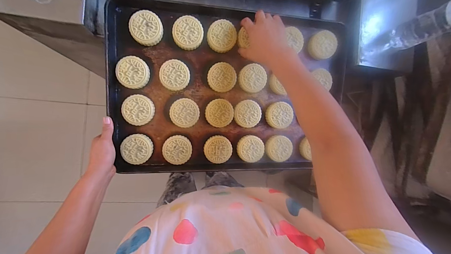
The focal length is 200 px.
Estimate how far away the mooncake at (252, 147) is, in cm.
52.4
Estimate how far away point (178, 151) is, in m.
0.475
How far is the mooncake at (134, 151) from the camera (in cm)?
46.8
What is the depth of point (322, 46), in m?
0.510
